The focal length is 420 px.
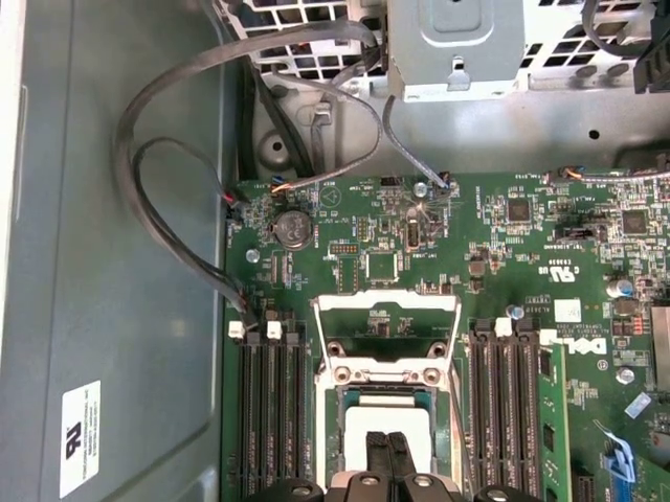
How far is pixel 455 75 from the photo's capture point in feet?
0.49

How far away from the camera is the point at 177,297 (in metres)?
0.19

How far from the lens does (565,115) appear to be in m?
0.24

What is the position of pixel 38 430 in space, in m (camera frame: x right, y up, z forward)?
(-0.080, -0.047, 0.111)

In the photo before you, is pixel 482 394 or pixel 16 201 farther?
pixel 482 394

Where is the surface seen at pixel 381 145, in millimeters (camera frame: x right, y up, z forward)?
(28, 65, 249)

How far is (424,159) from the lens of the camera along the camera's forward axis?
246 mm

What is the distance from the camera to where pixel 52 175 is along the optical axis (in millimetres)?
116

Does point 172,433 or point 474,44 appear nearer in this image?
point 474,44

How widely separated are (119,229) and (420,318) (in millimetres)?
150

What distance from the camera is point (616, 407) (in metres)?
0.21

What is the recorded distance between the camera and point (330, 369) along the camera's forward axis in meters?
0.21

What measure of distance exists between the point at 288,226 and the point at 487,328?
11.6 centimetres

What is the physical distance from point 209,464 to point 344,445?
0.07 m

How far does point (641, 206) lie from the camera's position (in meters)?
0.22

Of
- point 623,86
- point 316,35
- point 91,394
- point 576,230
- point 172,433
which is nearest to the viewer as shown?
point 91,394

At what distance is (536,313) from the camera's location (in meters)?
0.22

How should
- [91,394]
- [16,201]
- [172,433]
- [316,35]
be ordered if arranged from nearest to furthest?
1. [16,201]
2. [91,394]
3. [316,35]
4. [172,433]

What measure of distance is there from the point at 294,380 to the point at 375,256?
0.08 metres

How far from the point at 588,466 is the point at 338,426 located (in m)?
0.13

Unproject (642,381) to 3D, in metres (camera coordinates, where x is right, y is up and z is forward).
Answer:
(0.155, -0.064, 0.208)

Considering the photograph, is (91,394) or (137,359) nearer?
(91,394)

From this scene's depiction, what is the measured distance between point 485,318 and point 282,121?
16.4 centimetres
